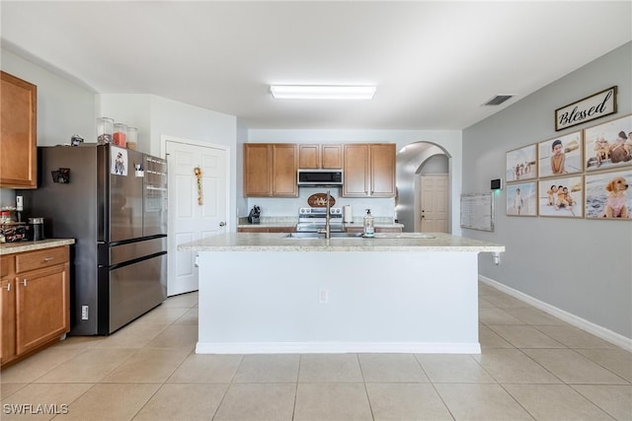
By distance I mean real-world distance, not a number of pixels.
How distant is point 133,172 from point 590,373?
13.5 feet

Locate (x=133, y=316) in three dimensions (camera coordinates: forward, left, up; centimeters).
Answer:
(291, 184, -108)

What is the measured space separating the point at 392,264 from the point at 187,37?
7.97ft

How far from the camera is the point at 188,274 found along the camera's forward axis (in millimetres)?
3885

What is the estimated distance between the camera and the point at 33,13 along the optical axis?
2006 millimetres

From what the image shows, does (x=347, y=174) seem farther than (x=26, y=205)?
Yes

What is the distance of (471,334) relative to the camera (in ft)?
7.51

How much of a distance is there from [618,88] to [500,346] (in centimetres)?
239

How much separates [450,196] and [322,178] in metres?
2.33

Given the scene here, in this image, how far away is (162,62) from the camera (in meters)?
2.70

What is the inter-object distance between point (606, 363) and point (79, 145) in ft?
15.4

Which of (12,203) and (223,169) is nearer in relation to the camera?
(12,203)

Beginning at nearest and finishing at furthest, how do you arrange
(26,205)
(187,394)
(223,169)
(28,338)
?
(187,394) → (28,338) → (26,205) → (223,169)

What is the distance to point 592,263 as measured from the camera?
2650 mm

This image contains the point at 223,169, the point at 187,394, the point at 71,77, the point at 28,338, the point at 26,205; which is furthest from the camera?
the point at 223,169

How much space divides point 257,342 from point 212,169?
8.56 feet

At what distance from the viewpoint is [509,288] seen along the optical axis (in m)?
3.83

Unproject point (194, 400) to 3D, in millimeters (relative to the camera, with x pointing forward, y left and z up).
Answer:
(1735, 733, -1145)

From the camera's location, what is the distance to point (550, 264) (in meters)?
3.14

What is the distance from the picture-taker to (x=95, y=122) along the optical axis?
3.46 meters

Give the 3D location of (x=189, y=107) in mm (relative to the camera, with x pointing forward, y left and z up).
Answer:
(3842, 1687, 1366)

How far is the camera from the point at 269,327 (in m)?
2.31

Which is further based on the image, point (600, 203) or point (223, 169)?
point (223, 169)
